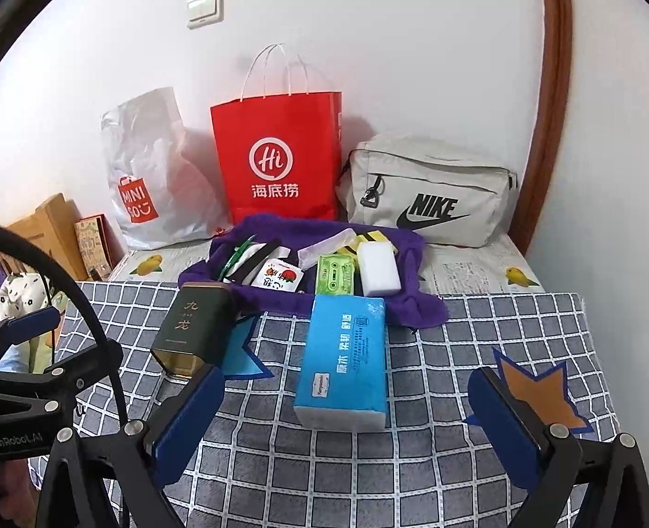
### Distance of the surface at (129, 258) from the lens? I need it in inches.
approx. 21.8 in

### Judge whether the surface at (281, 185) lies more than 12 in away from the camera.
yes

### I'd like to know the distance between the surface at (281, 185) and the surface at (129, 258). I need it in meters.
approx. 0.396 m

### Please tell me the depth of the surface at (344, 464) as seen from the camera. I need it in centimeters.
approx. 23.6 cm

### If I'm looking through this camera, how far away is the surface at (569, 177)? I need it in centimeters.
approx. 46.0 cm

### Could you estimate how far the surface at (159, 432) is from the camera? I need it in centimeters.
approx. 6.3 cm

